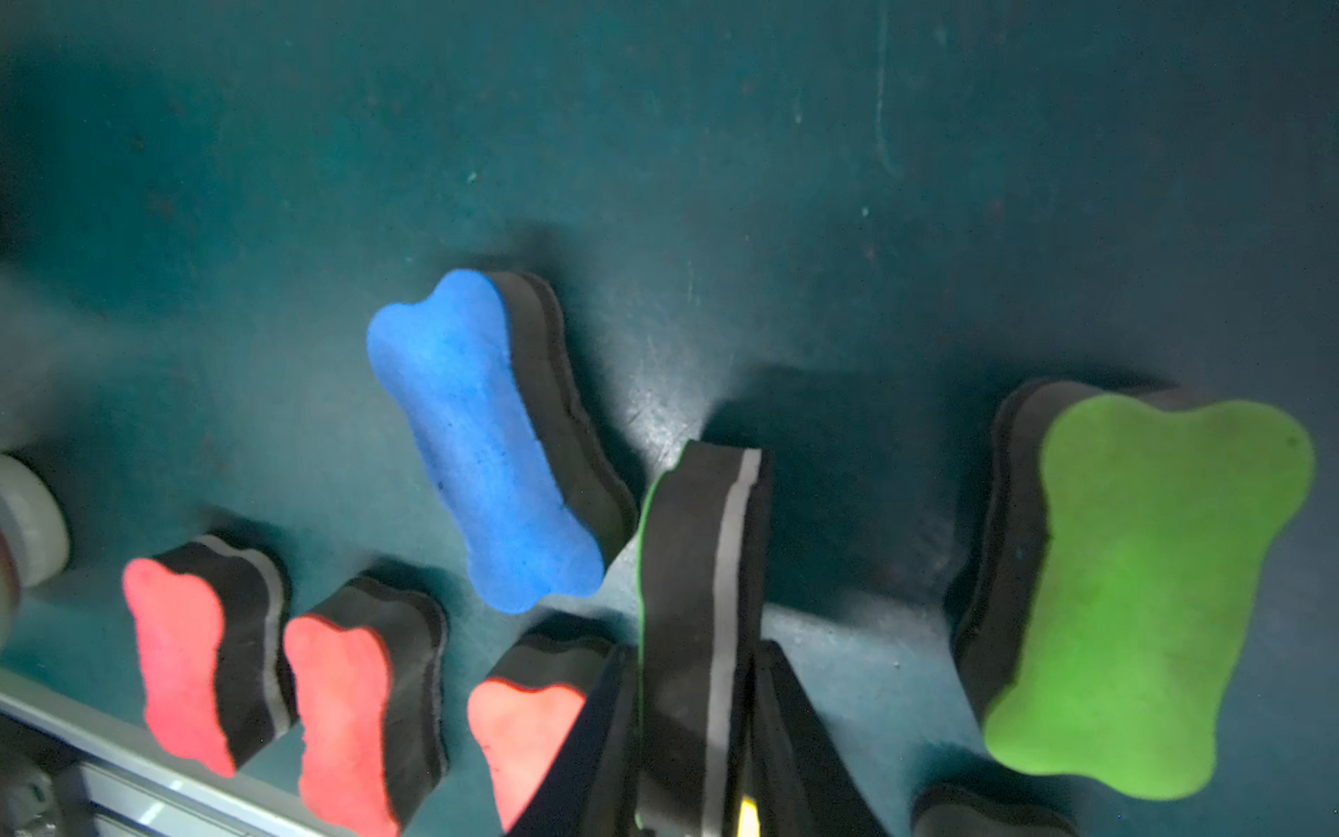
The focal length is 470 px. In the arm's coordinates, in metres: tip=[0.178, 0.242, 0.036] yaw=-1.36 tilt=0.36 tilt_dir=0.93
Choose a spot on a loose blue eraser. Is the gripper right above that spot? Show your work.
Loose blue eraser: pixel (485, 443)
Spot straight below the gripper: (703, 682)
Gap right in the image ≈ -0.050 m
Gap up in the image ≈ 0.041 m
Image right, in the arm's axes = (cos(yaw), sin(yaw)) = (cos(-1.36), sin(-1.36)) = (0.209, -0.978)
Image up, in the arm's axes = (-sin(yaw), cos(yaw)) = (0.978, 0.209)
Move = gap right * image right + gap up * image up = -0.050 * (0.209, -0.978) + 0.041 * (0.978, 0.209) = (0.030, 0.057) m
Target = tip + move = (0.178, 0.242) + (0.030, 0.057) = (0.208, 0.299) m
Distance to move = sqrt(0.030^2 + 0.057^2) = 0.064 m
Lined up (within 0.02 m)? 0.064 >= 0.02, so no
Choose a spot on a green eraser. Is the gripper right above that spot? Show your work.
Green eraser: pixel (700, 552)
Spot straight below the gripper: (703, 682)
Gap right in the image ≈ 0.000 m
Gap up in the image ≈ 0.030 m
Image right, in the arm's axes = (cos(yaw), sin(yaw)) = (cos(-1.36), sin(-1.36)) = (0.209, -0.978)
Image up, in the arm's axes = (-sin(yaw), cos(yaw)) = (0.978, 0.209)
Move = gap right * image right + gap up * image up = 0.000 * (0.209, -0.978) + 0.030 * (0.978, 0.209) = (0.029, 0.006) m
Target = tip + move = (0.178, 0.242) + (0.029, 0.006) = (0.207, 0.248) m
Distance to move = sqrt(0.029^2 + 0.006^2) = 0.030 m
Lined up (within 0.02 m)? 0.030 >= 0.02, so no
